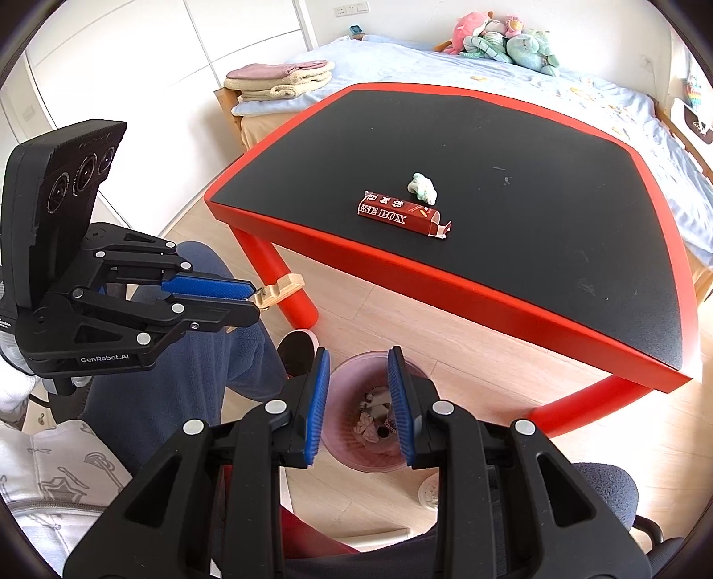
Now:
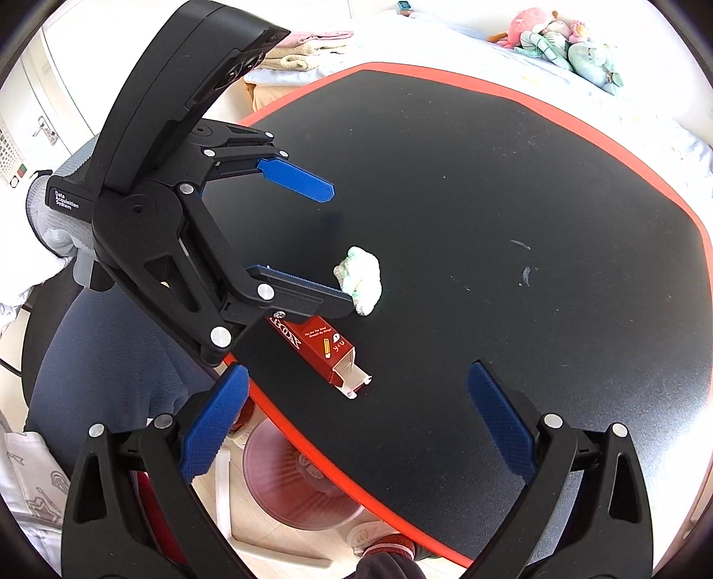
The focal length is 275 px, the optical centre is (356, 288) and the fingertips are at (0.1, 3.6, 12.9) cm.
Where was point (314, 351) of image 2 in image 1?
[416, 216]
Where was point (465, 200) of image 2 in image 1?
[459, 154]
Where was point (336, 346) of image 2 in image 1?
[428, 211]
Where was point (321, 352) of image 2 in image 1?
[422, 215]
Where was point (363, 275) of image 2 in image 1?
[426, 184]
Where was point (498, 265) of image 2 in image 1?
[490, 178]
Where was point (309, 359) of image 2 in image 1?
[411, 226]
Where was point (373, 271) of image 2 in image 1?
[430, 185]
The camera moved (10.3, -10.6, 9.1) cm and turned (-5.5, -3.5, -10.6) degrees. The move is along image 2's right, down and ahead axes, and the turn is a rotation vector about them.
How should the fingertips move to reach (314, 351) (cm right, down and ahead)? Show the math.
Same point in image 1: (416, 216)
Lens distortion: small
Without the rotation = (416, 216) rotated by (5.5, 3.5, 10.6) degrees = (451, 200)
Parallax in y = 200 - 351 = -151 px
Pixels from centre = 200 - 288 = -88 px
Depth = (focal length * move down - pixels from centre * move ahead) / parallax = (275 * (-10.6) - (-88) * 9.1) / (-151) = (-2915 - (-800.8)) / (-151) = -2114.2 / (-151) = 14.0 cm
Right of the camera = (x - centre x) * depth / focal length = (314 - 356) * 14.0 / 275 = -2.1 cm
Down from the camera = (y - centre y) * depth / focal length = (351 - 288) * 14.0 / 275 = 3.2 cm
From the fingertips = (right, down, depth) - fingertips = (-2.1, 3.2, 14.0) - (0.1, 3.6, 12.9) = (-2.2, -0.4, 1.1) cm
If I closed now, would that point be between the fingertips? maybe
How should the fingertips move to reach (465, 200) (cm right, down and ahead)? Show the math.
Same point in image 1: (459, 154)
Lens distortion: too large to triangulate
Estimated depth: about 19.1 cm
Right of the camera: about 8.3 cm
Down from the camera: about -6.7 cm
From the fingertips = (right, down, depth) - fingertips = (8.3, -6.7, 19.1) - (0.1, 3.6, 12.9) = (8.2, -10.3, 6.2) cm
If I closed now, would that point be between the fingertips? no
